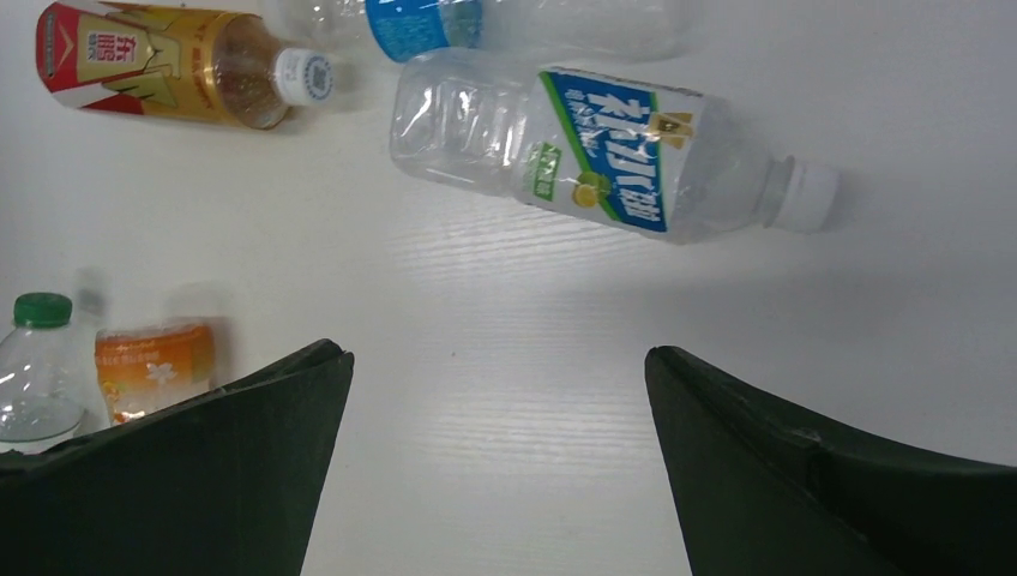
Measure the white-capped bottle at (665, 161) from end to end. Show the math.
Actual size ≈ 19.2 cm
Opposite edges: (397, 95), (830, 203)
Size in the image = sqrt((830 - 397)^2 + (203 - 95)^2) = 446 px
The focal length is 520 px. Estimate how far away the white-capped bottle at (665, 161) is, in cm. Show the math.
Depth = focal length * actual size / size in the image = 520 * 19.2 / 446 = 22.4 cm
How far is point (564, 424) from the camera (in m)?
0.30
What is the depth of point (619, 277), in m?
0.28
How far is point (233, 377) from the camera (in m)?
0.37
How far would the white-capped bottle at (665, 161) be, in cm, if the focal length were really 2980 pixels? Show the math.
Depth = focal length * actual size / size in the image = 2980 * 19.2 / 446 = 128.3 cm
